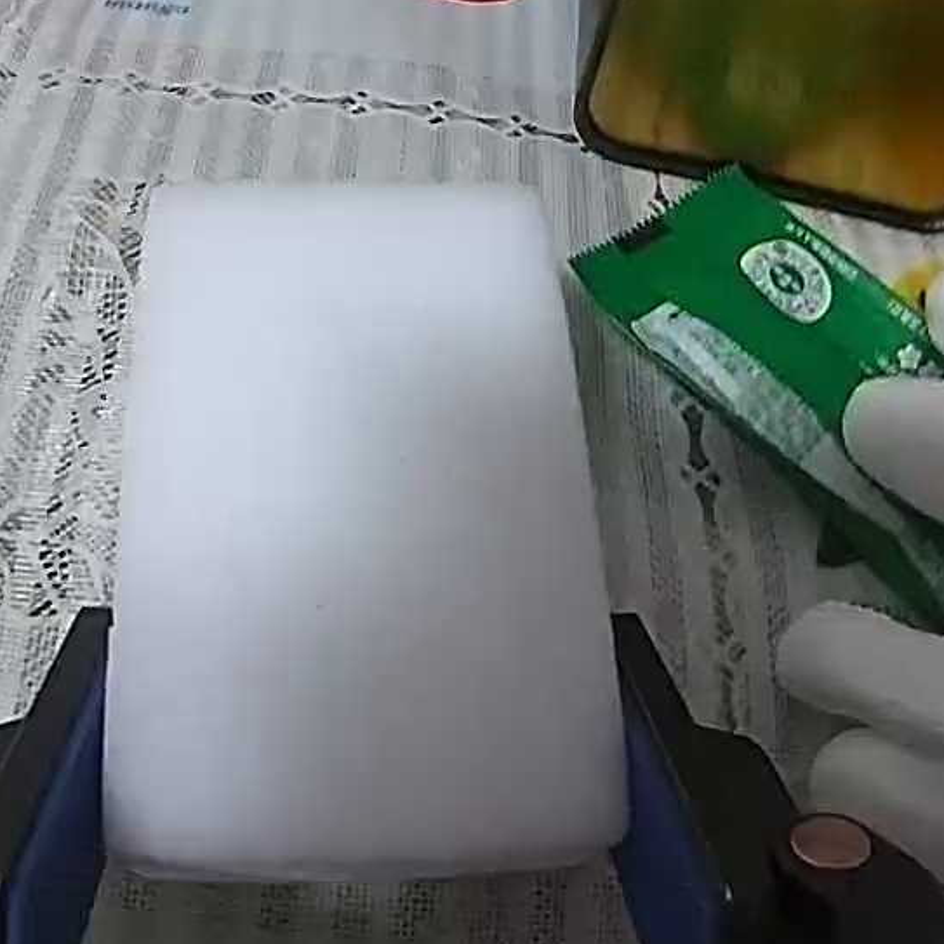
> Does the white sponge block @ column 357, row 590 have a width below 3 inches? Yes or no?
Yes.
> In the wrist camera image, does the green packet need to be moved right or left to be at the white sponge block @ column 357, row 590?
left
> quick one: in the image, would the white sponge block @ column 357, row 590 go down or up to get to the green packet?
up
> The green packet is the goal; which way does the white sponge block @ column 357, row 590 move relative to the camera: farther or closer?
farther
